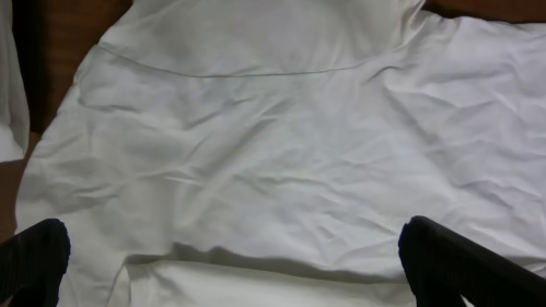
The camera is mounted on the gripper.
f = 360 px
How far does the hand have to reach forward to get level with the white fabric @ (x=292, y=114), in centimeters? The white fabric @ (x=292, y=114): 15.2 centimeters.
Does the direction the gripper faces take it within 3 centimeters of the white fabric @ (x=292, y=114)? No.
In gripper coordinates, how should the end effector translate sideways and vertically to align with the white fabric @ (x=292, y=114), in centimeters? The gripper should go 4.0 centimeters to the right and 3.9 centimeters down.
